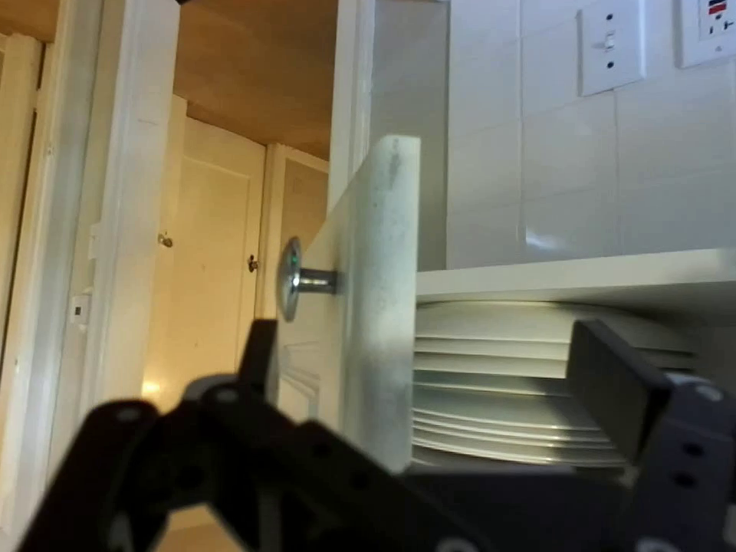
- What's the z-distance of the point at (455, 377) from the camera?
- 38.8 cm
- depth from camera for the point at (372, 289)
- 16.8 cm
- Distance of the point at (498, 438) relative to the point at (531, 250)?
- 38.1 cm
